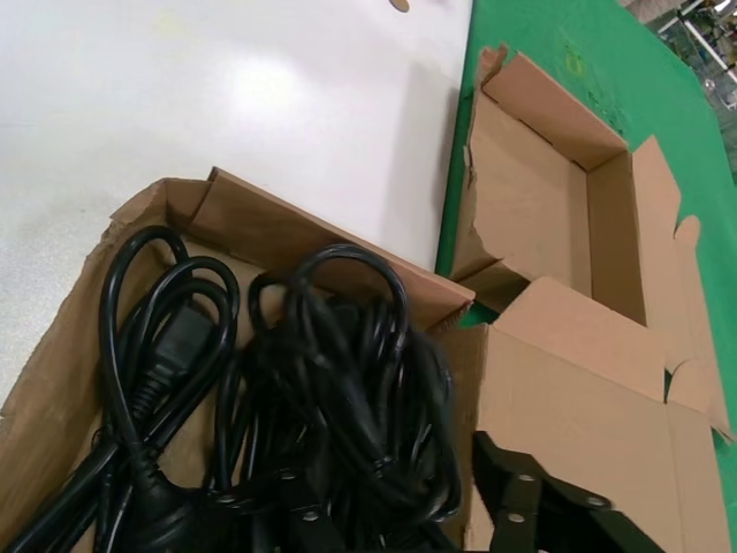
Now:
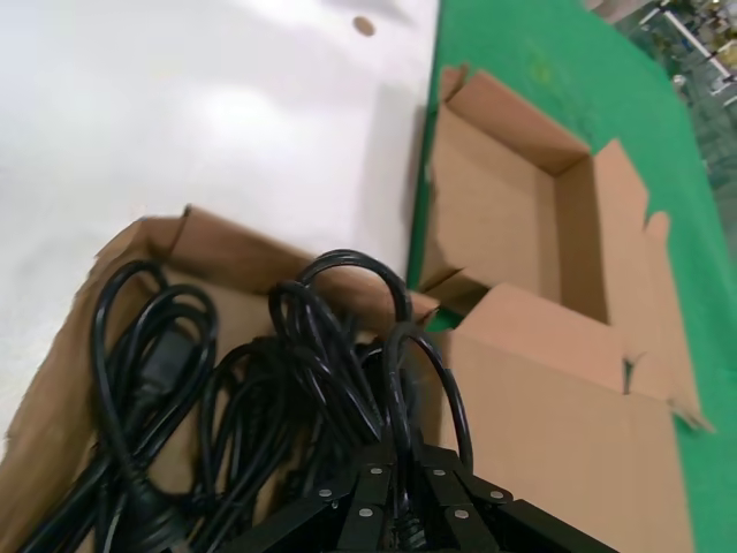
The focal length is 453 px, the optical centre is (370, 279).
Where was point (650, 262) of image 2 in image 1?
[679, 267]
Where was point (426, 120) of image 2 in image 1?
[459, 105]
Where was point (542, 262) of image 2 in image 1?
[574, 260]
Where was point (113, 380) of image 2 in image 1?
[123, 358]
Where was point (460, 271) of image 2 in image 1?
[498, 261]
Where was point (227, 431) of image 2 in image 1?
[244, 421]
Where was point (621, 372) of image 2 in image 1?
[663, 381]
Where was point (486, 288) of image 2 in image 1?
[527, 281]
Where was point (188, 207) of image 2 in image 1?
[213, 172]
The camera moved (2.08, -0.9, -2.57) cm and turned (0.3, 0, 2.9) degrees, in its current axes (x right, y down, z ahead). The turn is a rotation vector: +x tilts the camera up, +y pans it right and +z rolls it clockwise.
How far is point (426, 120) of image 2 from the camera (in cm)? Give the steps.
In image 1: (459, 105)
Lens distortion: small
With the camera's turn undone = (459, 105) rotated by (-0.3, 0, -2.9) degrees = (450, 103)
Parallax in x = 450 - 426 = 24 px
Pixels from centre = 450 - 370 = 80 px
Depth = (focal length · move right - pixels from centre · move ahead) / parallax = (453 · 2.08 - 80 · (-2.57)) / 24 = (942.24 - (-205.6)) / 24 = 1147.84 / 24 = 47.8 cm
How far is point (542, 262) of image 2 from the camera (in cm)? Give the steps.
In image 1: (574, 260)
Lens distortion: small
With the camera's turn undone = (574, 260) rotated by (-0.3, 0, -2.9) degrees = (573, 252)
Parallax in x = 573 - 542 = 31 px
Pixels from centre = 573 - 370 = 203 px
Depth = (focal length · move right - pixels from centre · move ahead) / parallax = (453 · 2.08 - 203 · (-2.57)) / 31 = (942.24 - (-521.71)) / 31 = 1463.95 / 31 = 47.2 cm
